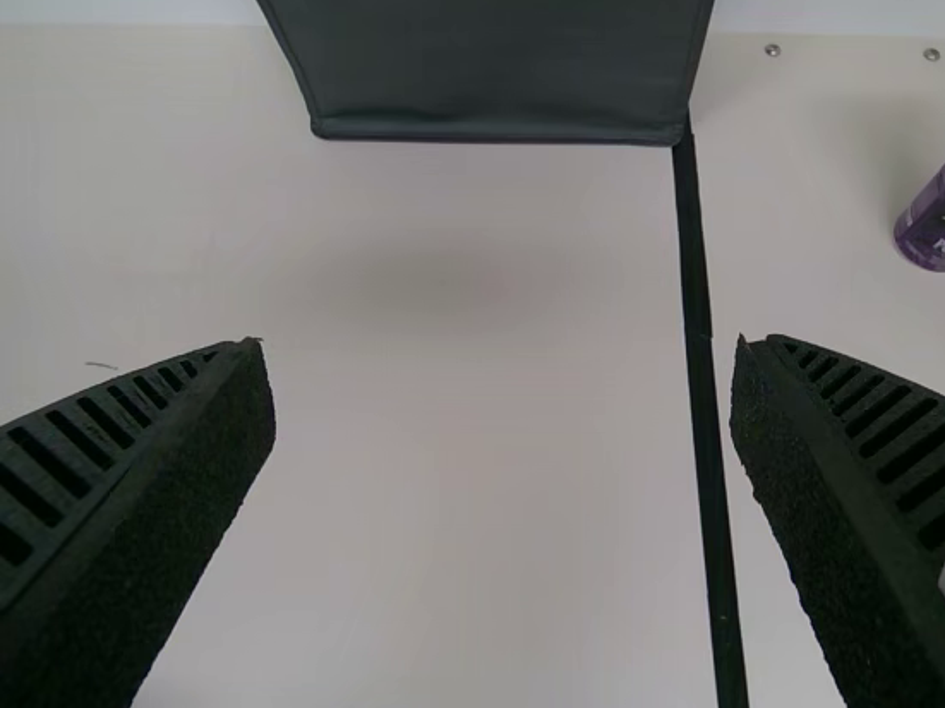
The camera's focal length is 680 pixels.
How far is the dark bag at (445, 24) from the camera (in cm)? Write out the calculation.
Actual span ~ 28.9 cm
Opposite edges: (270, 24), (707, 24)
Span in pixels = 707 - 270 = 437 px
Depth = focal length * actual span / span in pixels = 680 * 28.9 / 437 = 45.0 cm
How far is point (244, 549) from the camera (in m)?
0.41
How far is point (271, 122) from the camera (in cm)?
54.3
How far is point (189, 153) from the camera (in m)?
0.53
